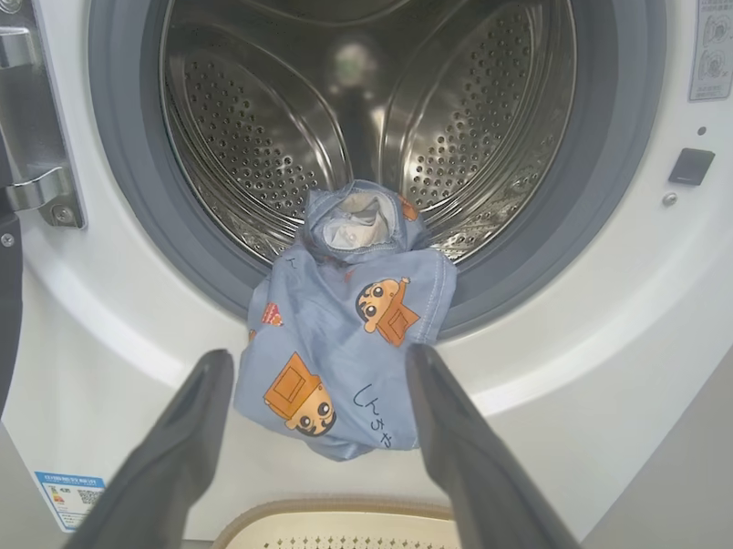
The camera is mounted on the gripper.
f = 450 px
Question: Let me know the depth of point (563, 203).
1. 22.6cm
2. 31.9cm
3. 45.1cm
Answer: 2.

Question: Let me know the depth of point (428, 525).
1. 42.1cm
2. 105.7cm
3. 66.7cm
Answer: 1.

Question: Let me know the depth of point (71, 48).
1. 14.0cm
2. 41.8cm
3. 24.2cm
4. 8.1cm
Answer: 3.

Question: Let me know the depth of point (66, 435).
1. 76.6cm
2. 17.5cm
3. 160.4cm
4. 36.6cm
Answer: 4.

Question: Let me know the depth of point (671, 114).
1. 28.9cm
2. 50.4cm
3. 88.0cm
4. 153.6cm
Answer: 1.

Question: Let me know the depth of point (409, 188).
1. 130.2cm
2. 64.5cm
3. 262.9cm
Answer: 2.

